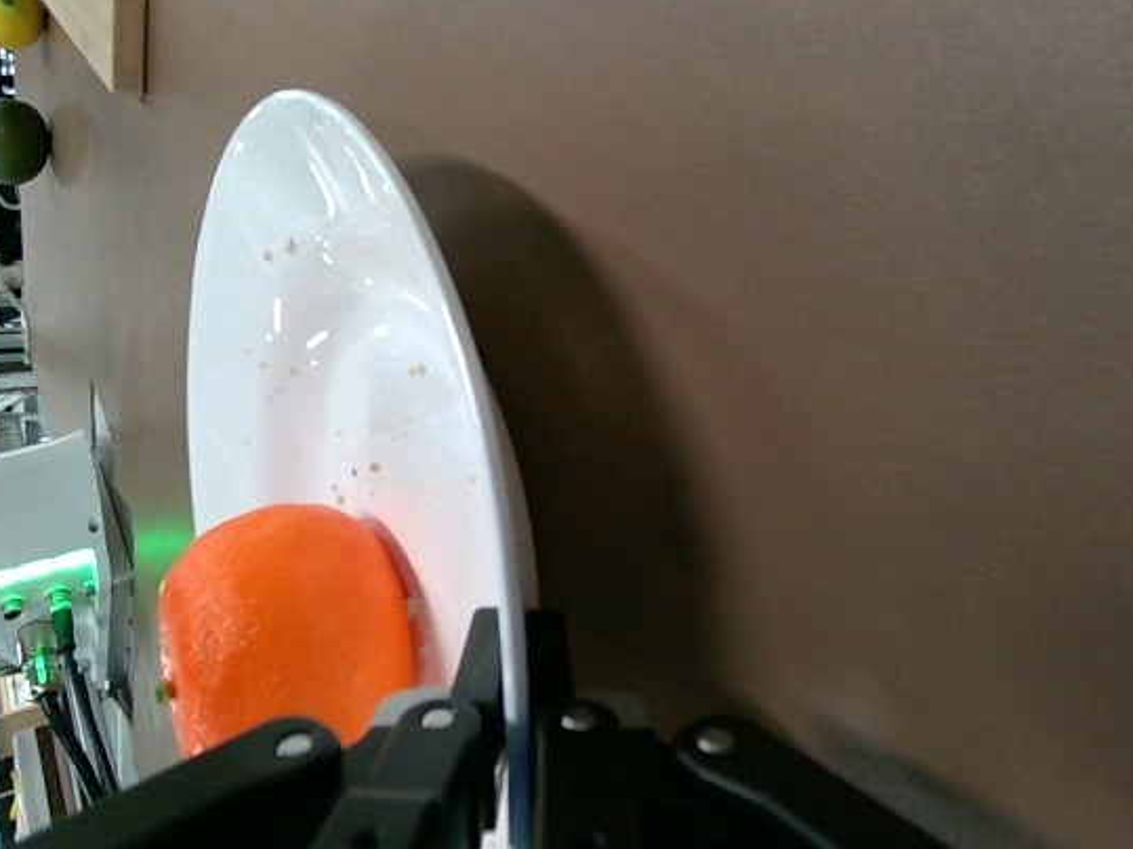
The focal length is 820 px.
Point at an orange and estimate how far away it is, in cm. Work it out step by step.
Pixel: (284, 612)
Opposite edges: (159, 636), (407, 616)
Apparent size = √((407 − 159)² + (636 − 616)²) = 249 px
Real size ≈ 5.9 cm
Distance = focal length × real size ÷ apparent size = 820 × 5.9 ÷ 249 = 19.4 cm
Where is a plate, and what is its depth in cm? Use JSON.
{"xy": [339, 394], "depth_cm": 25.4}
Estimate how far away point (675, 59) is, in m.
0.14
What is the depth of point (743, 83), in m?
0.13
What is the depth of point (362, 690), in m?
0.20
